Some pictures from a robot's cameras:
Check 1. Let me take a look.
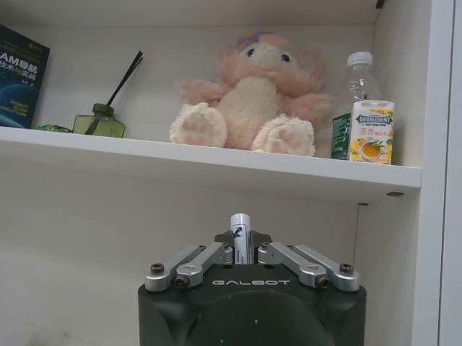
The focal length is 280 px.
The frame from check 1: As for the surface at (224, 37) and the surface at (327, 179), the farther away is the surface at (224, 37).
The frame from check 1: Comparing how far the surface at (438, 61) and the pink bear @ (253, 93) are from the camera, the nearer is the surface at (438, 61).
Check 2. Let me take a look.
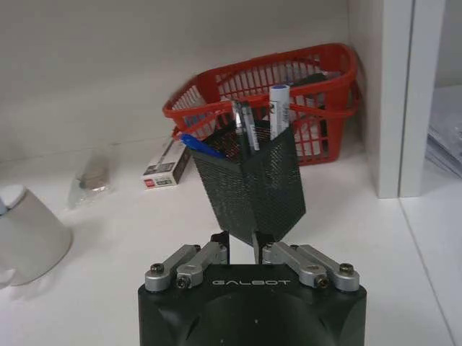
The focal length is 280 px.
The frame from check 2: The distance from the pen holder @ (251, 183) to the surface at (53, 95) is 56.8 cm.
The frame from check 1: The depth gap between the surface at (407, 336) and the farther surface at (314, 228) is 24.5 cm.
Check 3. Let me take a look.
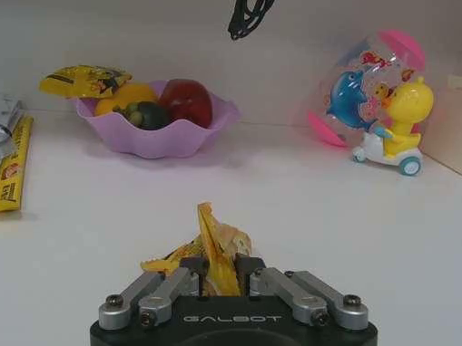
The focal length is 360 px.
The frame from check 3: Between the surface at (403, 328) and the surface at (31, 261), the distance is 25.4 cm.
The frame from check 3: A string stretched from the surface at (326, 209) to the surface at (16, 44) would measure 47.7 cm.
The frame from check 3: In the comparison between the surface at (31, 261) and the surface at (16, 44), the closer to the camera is the surface at (31, 261).
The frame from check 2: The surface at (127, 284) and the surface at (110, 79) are 41.1 cm apart.
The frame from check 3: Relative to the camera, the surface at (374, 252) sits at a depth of 31.4 cm.
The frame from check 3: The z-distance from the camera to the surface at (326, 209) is 37.3 cm.
